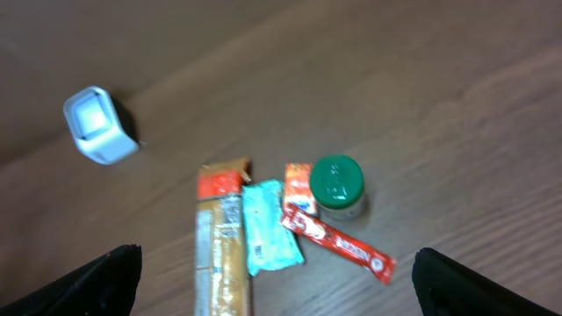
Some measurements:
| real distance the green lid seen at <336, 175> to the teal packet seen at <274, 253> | 143 mm |
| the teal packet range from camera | 393 mm |
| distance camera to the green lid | 343 mm |
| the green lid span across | 63 mm |
